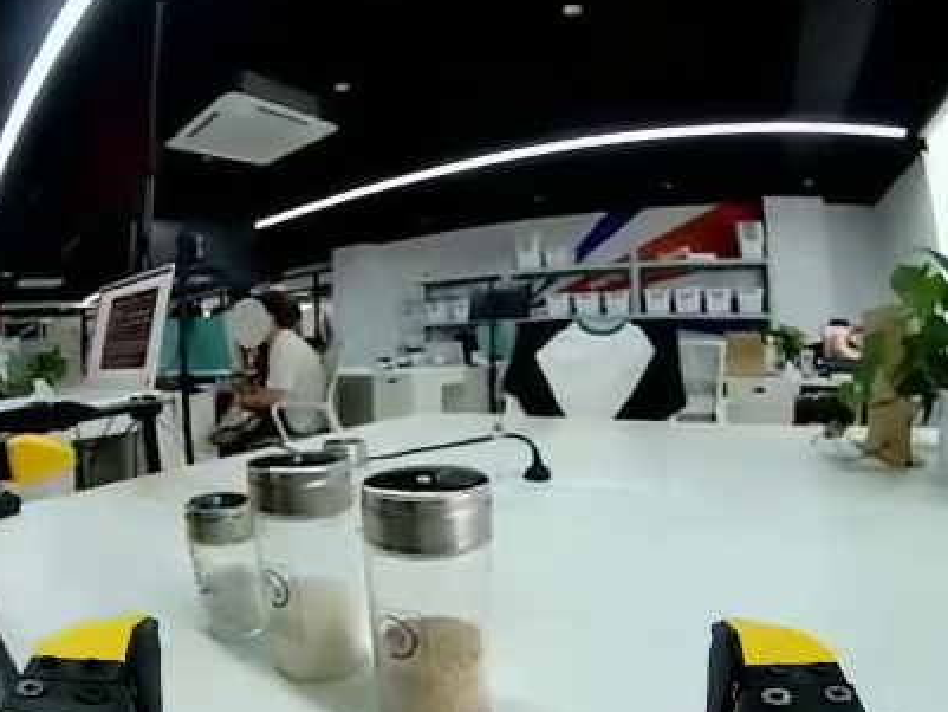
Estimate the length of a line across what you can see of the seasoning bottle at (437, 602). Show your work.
Physical size ≈ 4.8 cm
Edges: (369, 602), (488, 602)
Apparent size = 488 − 369 = 119 px
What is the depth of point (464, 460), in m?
0.797
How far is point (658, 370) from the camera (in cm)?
114.3
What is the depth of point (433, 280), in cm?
575.6
